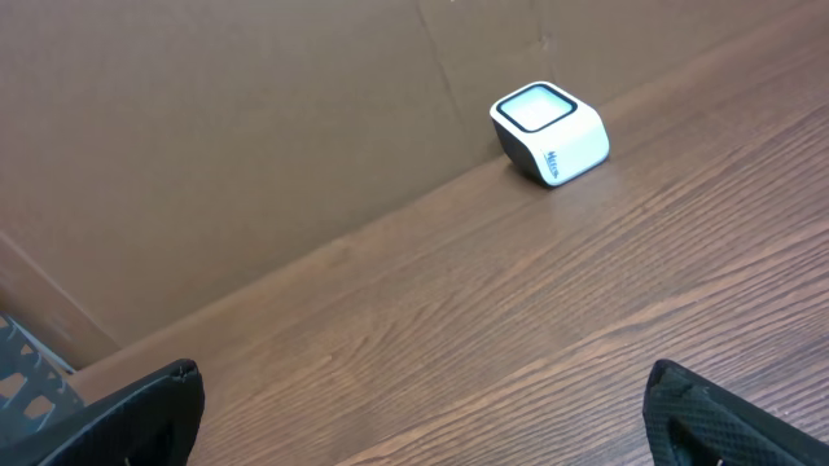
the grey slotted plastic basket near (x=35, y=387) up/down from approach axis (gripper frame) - Down 14.6 cm.
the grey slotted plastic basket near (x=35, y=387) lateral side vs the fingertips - Left.
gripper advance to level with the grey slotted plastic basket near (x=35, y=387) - 13.7 cm.
